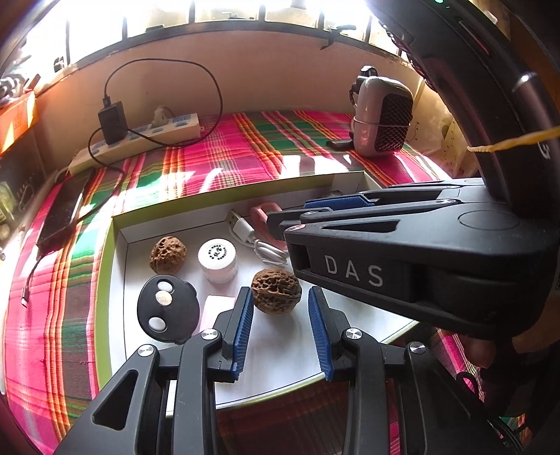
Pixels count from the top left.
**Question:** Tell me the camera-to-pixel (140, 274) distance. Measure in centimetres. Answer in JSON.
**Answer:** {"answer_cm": 14.4}

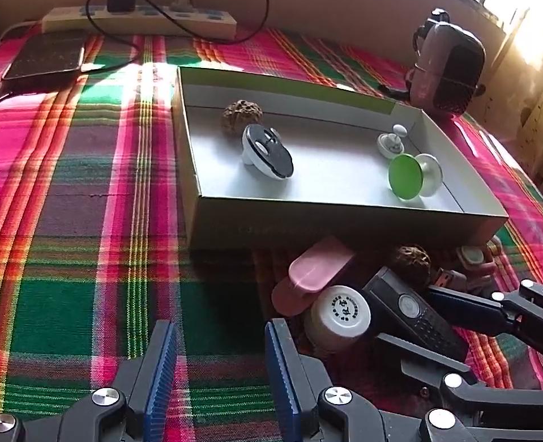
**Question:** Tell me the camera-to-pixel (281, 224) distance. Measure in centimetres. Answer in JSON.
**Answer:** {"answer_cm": 16.8}

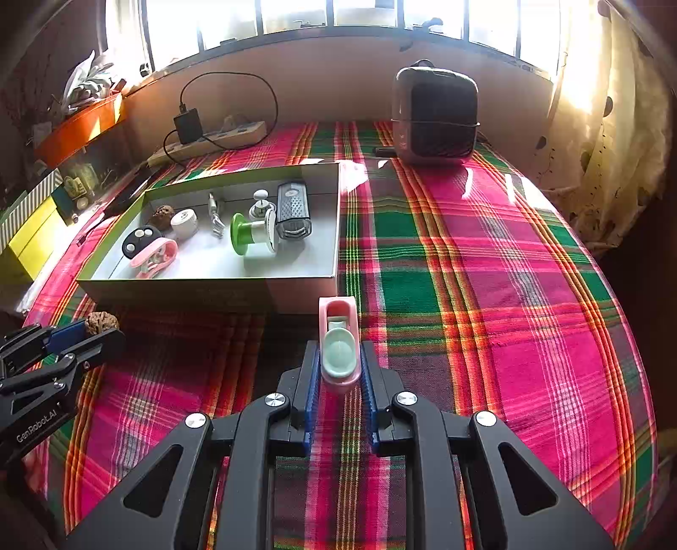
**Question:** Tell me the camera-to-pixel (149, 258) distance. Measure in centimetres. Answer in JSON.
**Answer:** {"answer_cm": 18.1}

